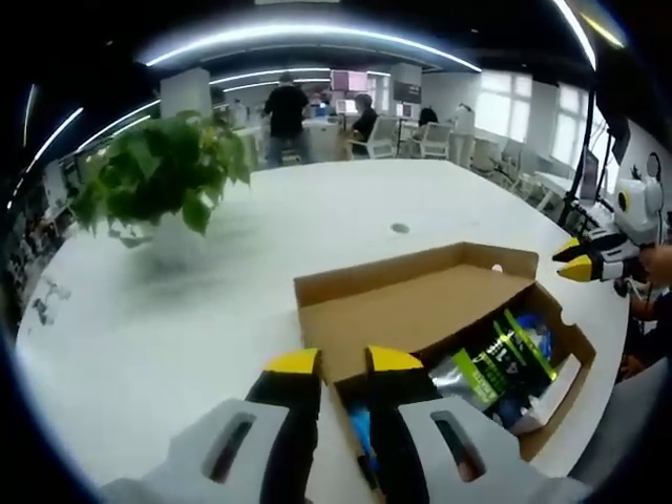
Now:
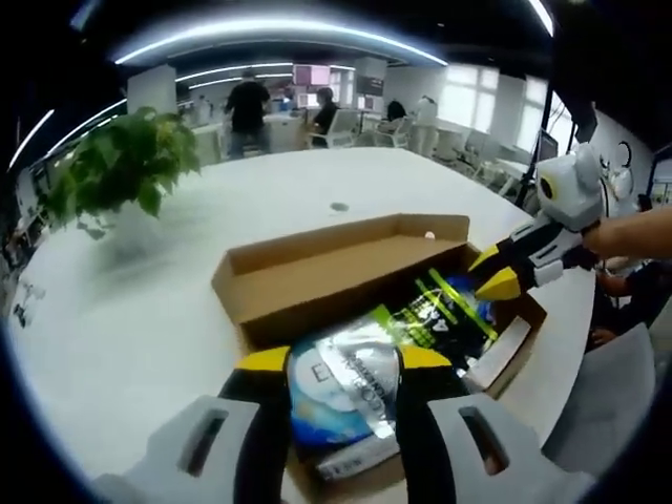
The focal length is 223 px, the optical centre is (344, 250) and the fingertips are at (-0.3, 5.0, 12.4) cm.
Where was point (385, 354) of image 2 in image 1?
[464, 397]
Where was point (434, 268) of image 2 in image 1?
[507, 308]
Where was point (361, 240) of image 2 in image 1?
[429, 270]
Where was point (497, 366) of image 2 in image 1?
[553, 405]
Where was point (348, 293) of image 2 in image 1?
[442, 344]
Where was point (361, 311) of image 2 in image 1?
[444, 354]
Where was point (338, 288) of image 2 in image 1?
[434, 340]
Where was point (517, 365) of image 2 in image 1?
[569, 403]
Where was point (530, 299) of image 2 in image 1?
[583, 337]
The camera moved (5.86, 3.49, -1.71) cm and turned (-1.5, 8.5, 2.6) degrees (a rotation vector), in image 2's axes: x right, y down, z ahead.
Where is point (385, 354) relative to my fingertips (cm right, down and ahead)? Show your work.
Match in image 1: (464, 397)
Lens distortion: too large to triangulate
Depth ≈ 19.8 cm
Right of the camera ≈ 4.0 cm
Down from the camera ≈ 10.2 cm
From the fingertips = (right, down, depth) - fingertips = (4.0, 10.2, 19.8) - (-0.3, 5.0, 12.4) = (4.3, 5.2, 7.4) cm
Would closing now pinch that exact spot? no
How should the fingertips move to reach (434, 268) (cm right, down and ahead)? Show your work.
Match in image 1: (507, 308)
Lens distortion: too large to triangulate
Depth ≈ 25.4 cm
Right of the camera ≈ 10.9 cm
Down from the camera ≈ 2.2 cm
From the fingertips = (right, down, depth) - fingertips = (10.9, 2.2, 25.4) - (-0.3, 5.0, 12.4) = (11.2, -2.8, 13.0) cm
Would closing now pinch that exact spot? no
